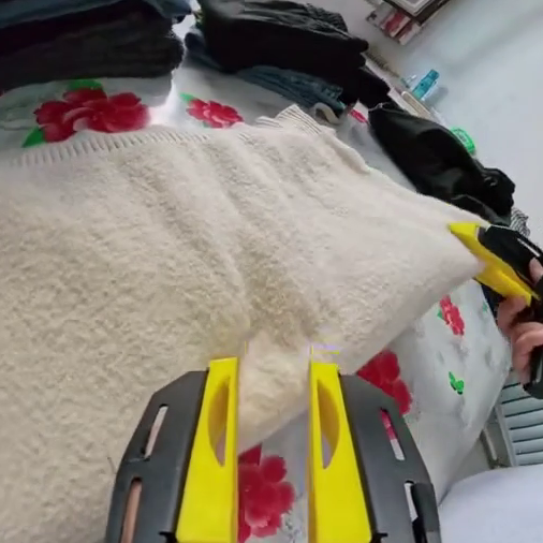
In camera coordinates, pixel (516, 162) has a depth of 133.8cm.
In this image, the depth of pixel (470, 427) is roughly 35.4cm.
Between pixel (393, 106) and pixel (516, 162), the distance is 125.6cm.
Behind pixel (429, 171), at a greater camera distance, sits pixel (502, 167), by 77.0cm.
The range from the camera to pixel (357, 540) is 4.6cm.
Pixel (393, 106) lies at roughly 67.6cm from the camera.
